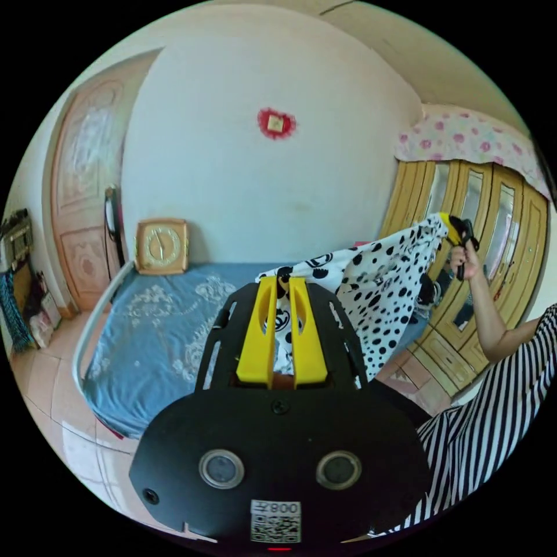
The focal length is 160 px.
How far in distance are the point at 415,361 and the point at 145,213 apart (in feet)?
10.87

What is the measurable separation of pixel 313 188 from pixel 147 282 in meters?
1.67

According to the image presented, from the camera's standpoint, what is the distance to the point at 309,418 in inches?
1.71

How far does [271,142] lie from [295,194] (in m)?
0.52

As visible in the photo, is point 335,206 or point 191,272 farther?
point 335,206

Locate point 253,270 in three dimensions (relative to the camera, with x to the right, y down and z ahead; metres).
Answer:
(-0.255, -0.116, 1.454)

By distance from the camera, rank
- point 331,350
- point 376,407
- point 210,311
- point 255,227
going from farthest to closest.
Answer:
point 255,227 > point 210,311 > point 331,350 > point 376,407

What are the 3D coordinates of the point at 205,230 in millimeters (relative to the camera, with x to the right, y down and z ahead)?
(-653, -455, 1263)

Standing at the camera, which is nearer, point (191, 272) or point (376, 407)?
point (376, 407)

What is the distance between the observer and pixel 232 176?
44.00 inches

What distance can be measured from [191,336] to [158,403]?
1.276ft

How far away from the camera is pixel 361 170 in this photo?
4.803ft

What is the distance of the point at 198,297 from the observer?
1.02m

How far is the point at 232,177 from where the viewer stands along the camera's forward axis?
3.694ft

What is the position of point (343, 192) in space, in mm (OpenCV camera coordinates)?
(675, -988, 1549)

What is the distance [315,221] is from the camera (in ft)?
5.31

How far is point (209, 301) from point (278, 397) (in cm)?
107.5

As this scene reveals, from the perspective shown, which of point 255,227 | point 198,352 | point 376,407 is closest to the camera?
point 376,407

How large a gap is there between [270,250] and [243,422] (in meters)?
1.61

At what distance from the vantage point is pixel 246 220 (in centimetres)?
135.8

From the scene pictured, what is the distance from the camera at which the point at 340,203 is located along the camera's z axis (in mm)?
1602

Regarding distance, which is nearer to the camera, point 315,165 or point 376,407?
point 376,407

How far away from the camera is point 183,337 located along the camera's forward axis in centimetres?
73.1
